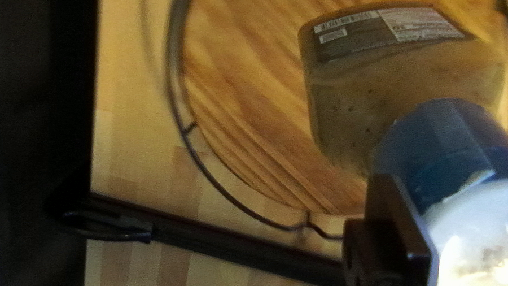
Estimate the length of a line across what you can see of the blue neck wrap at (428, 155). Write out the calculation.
Actual size ≈ 3.6 cm
Edges: (371, 171), (506, 134)
Apparent size = √((506 - 371)² + (171 - 134)²) = 140 px
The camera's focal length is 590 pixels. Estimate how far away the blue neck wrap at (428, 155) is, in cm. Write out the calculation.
Depth = focal length × actual size / apparent size = 590 × 3.6 / 140 = 15.2 cm
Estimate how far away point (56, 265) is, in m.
0.82
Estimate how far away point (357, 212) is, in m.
0.46
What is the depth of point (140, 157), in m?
0.51
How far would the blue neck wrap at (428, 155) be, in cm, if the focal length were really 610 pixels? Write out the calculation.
Depth = focal length × actual size / apparent size = 610 × 3.6 / 140 = 15.7 cm
